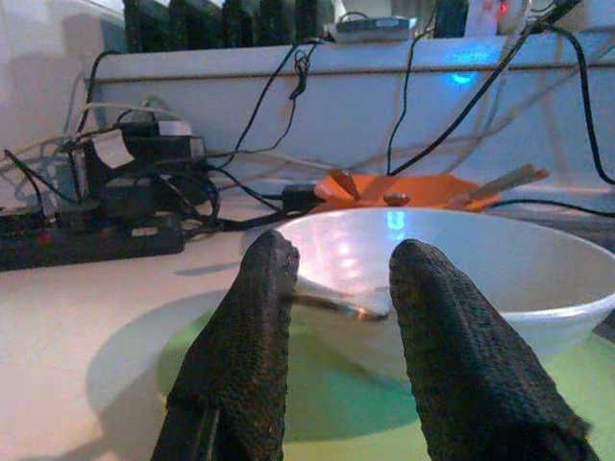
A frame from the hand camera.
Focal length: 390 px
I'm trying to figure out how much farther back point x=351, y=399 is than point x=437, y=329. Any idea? About 11.0 cm
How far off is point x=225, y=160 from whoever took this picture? About 63.6 cm
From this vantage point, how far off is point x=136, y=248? About 40.1 cm
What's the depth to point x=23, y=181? About 54.5 cm
